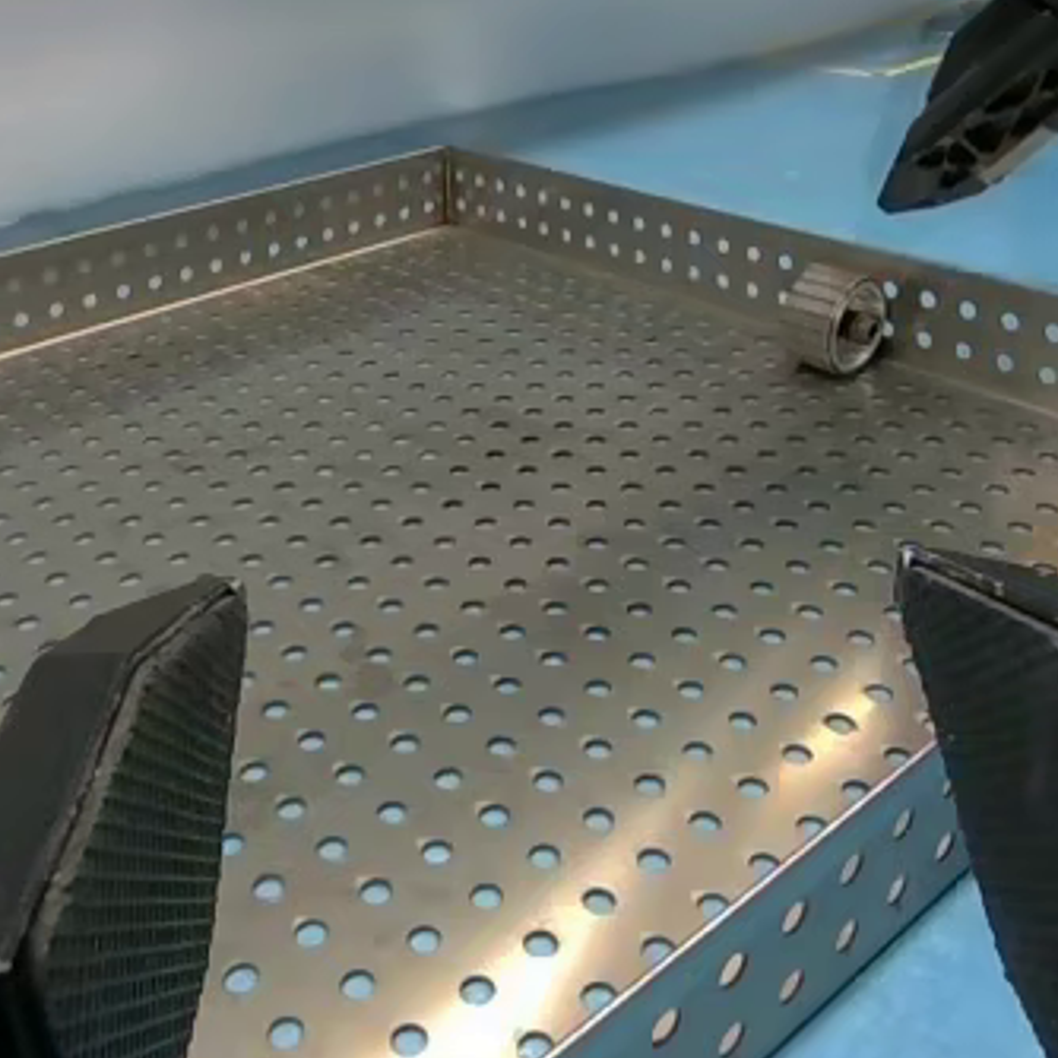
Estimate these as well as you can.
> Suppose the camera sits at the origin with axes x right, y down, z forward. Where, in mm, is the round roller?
[123, -38, 400]
